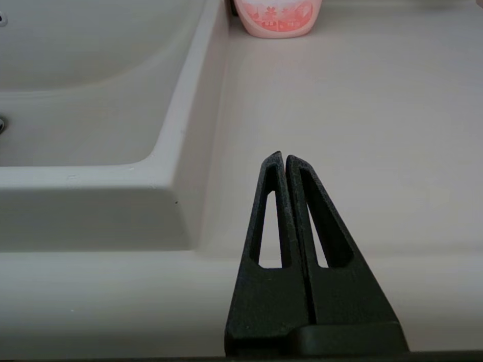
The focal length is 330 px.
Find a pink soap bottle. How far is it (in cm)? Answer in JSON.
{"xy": [276, 15], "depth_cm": 38.3}
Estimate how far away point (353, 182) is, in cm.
24.2
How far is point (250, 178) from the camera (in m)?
0.244
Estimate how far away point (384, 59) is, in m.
0.360
